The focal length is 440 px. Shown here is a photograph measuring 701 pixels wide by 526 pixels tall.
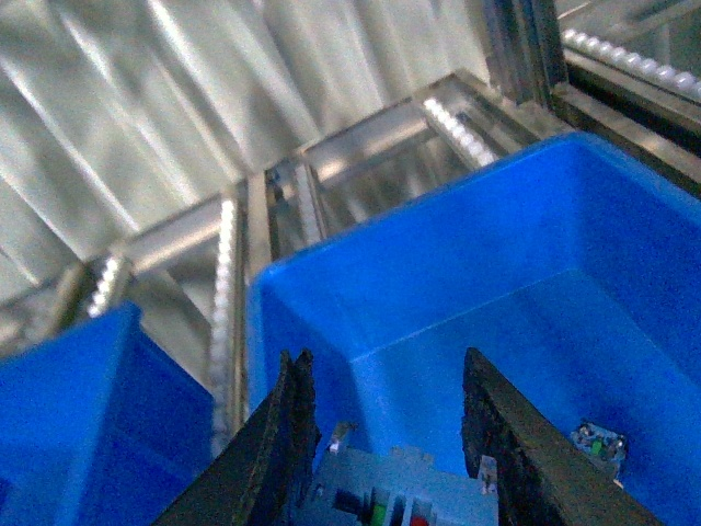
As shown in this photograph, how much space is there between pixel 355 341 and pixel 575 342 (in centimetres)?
22.1

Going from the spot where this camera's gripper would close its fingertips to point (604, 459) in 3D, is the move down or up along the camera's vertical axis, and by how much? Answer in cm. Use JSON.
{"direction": "down", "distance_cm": 12.0}

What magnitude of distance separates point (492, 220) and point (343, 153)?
55.2 centimetres

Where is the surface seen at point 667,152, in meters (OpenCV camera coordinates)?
(0.387, -0.140, 0.528)

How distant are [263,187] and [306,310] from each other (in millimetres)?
514

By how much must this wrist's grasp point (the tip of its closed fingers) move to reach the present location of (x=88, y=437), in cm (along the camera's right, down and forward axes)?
(-20.5, 10.5, 22.3)

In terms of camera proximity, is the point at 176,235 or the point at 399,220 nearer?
the point at 399,220

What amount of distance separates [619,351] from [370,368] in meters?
0.24

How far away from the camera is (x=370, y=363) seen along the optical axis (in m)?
0.48

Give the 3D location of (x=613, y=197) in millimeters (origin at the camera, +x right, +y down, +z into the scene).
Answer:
(218, -58, 358)

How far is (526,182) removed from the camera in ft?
1.33

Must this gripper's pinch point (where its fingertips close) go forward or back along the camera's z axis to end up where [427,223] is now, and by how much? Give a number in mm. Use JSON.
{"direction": "forward", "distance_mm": 314}

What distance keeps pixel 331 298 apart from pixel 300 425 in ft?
1.21

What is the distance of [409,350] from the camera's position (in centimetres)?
48.0

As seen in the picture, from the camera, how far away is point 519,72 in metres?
0.79

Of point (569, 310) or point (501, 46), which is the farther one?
point (501, 46)

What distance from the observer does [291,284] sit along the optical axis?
429 mm

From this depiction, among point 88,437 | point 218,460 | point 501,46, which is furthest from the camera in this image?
point 501,46

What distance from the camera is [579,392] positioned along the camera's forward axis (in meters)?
0.38

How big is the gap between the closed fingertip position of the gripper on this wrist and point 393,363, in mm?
386

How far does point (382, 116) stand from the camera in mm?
899

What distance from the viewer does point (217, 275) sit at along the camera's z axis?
785 mm

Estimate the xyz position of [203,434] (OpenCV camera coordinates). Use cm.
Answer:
(-16.2, 18.3, 47.6)

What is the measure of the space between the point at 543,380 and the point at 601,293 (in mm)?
114

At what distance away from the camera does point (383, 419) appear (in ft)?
1.42

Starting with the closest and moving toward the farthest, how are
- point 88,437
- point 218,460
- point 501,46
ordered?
1. point 218,460
2. point 88,437
3. point 501,46

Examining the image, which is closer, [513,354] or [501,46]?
[513,354]
